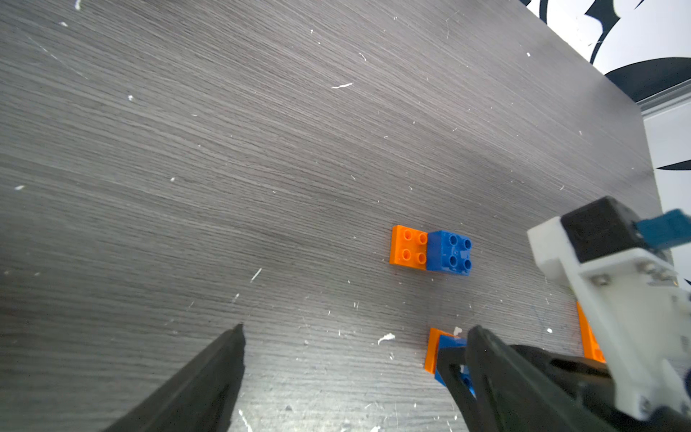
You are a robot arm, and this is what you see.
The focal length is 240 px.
Quick sanity check: is the orange brick at (409,240) closer than 0.3 meters to the end effector tips? Write 1 for yes and 0 for no.

1

Tell me the along-axis distance from the gripper's tips to the blue square at (450,246). Roughly is fine.

0.11 meters

Which way should the end effector shift to line up with the blue square at (450,246), left or right?

right

